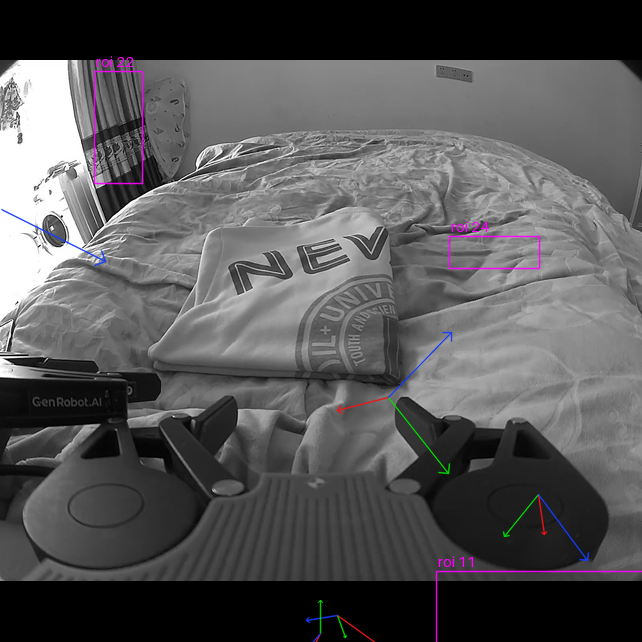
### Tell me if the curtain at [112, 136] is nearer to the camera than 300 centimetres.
Yep

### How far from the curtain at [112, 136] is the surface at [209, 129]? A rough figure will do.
77 centimetres

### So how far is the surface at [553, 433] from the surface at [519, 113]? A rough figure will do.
233 centimetres

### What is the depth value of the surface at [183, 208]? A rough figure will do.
58 centimetres

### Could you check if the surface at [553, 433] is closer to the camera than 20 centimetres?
Yep

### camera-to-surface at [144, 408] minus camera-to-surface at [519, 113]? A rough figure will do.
-106 centimetres

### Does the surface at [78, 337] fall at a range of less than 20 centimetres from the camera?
Nope

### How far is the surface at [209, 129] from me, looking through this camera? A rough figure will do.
172 centimetres

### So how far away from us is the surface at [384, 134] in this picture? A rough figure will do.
104 centimetres

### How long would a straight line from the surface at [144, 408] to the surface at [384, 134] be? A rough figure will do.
126 centimetres

